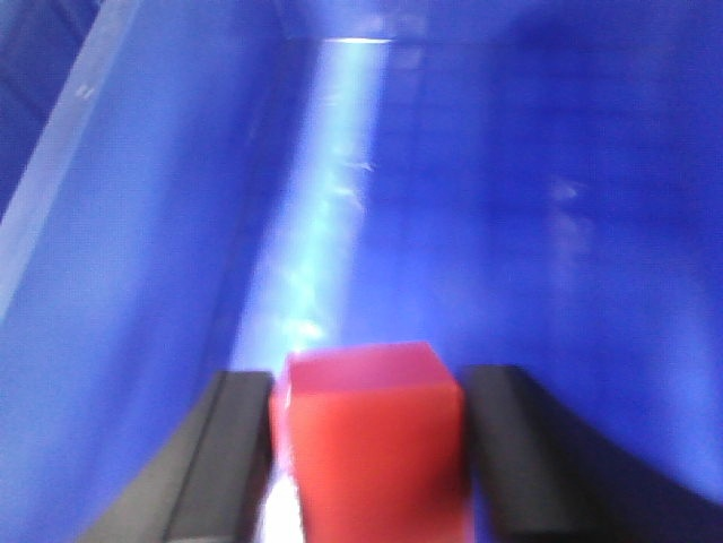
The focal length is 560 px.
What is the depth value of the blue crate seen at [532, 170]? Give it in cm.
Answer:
Its depth is about 39.0 centimetres.
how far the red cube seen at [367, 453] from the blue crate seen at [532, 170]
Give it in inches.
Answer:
It's about 13.0 inches.
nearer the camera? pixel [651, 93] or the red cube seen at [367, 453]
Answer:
The closer one is the red cube seen at [367, 453].
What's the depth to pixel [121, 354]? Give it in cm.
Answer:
That's 26.9 centimetres.
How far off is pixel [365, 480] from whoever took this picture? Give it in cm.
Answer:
Roughly 9.8 centimetres from the viewpoint.
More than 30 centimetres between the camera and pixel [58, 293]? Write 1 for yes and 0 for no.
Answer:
0
